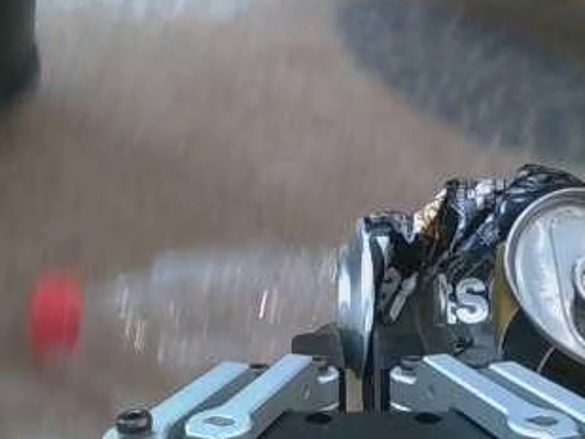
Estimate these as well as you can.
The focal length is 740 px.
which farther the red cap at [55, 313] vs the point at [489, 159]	the point at [489, 159]
